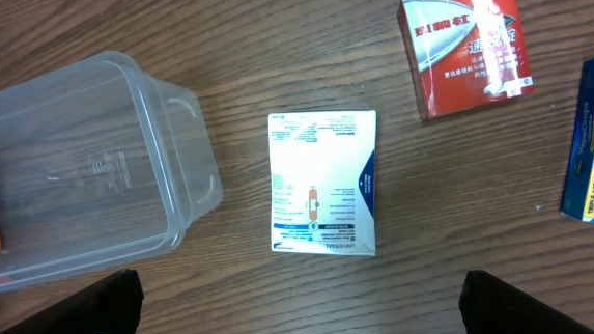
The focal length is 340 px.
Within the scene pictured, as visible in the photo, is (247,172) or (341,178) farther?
(247,172)

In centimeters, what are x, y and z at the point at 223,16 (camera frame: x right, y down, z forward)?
(-6.4, -13.2, 29.2)

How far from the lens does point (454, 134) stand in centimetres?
26.5

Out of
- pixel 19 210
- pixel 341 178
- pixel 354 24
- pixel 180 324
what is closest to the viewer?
pixel 341 178

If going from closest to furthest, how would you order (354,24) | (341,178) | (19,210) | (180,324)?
(341,178), (354,24), (180,324), (19,210)

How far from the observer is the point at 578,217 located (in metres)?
0.23

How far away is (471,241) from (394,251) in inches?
2.40

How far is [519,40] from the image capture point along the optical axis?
0.729ft

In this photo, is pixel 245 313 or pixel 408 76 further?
pixel 245 313

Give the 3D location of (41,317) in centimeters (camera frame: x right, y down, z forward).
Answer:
(-5.0, 3.0, 6.6)

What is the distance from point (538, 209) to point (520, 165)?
37 mm

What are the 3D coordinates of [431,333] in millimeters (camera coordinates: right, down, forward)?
(115, 141, 285)

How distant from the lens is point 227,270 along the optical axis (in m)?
0.32

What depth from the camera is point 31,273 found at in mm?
259

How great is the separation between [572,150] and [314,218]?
19.9 centimetres

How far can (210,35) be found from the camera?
0.970 feet

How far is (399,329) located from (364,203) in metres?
0.12

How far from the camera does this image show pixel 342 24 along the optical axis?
0.897 ft

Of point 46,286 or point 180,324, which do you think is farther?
point 46,286

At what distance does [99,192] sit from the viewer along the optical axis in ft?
1.10

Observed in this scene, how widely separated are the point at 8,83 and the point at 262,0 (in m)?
0.28

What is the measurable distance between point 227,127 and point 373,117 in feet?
0.43

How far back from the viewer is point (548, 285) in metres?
0.26
